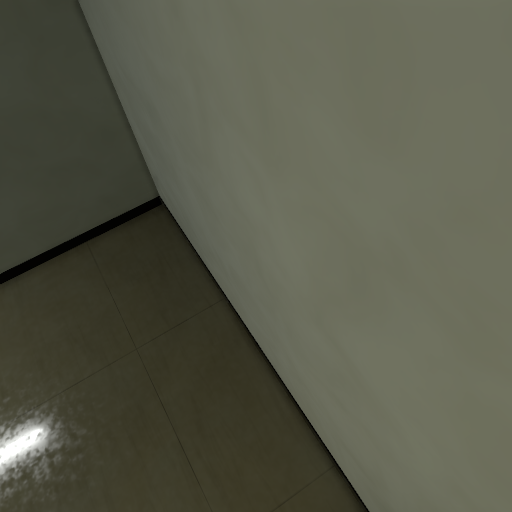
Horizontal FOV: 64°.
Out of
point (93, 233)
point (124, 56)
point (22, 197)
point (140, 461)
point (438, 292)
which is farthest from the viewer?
point (93, 233)

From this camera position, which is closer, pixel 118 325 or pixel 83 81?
pixel 83 81

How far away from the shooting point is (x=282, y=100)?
705 millimetres

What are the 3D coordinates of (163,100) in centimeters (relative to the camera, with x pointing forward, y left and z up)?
(149.7, 33.8, 56.8)

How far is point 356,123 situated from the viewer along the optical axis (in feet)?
1.82

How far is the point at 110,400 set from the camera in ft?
8.05

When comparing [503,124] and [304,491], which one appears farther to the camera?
[304,491]

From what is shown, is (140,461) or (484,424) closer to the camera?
(484,424)

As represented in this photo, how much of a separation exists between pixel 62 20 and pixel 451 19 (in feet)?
7.56

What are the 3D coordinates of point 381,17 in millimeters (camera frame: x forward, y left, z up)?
(428, -131, 249)

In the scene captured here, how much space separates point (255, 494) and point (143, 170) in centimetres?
221.4

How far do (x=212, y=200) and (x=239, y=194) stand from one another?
0.40 meters

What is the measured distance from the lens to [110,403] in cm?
244.4

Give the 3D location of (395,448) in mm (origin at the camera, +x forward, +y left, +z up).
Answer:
(1112, -378, -522)

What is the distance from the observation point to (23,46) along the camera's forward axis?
2.08 m

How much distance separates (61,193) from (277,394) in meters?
1.93

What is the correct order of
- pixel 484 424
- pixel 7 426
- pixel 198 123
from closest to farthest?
pixel 484 424, pixel 198 123, pixel 7 426

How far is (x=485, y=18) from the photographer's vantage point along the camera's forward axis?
13.18 inches

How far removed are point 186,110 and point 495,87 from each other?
42.06 inches

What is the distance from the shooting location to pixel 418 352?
72.3 centimetres

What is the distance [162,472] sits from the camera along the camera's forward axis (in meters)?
2.21

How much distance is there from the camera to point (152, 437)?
2.31 metres

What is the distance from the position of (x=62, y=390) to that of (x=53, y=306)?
630 millimetres
